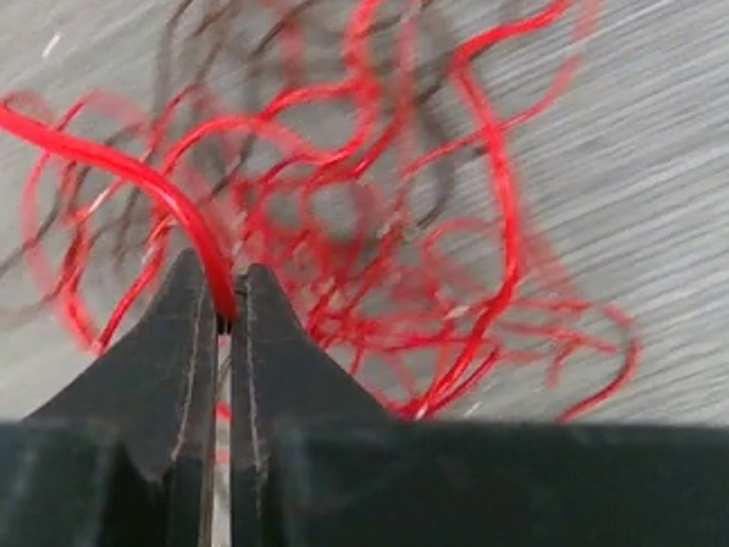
Question: What's nearer the camera in this picture, pixel x=203, y=282 or pixel x=120, y=264?
[A] pixel x=203, y=282 [B] pixel x=120, y=264
Answer: [A] pixel x=203, y=282

Question: So how far is pixel x=426, y=359 from pixel x=628, y=102?
[A] 84 mm [B] 291 mm [C] 157 mm [D] 543 mm
Answer: [A] 84 mm

Question: closest to cam between pixel x=156, y=377 and pixel x=592, y=273?
[A] pixel x=156, y=377 [B] pixel x=592, y=273
Answer: [A] pixel x=156, y=377

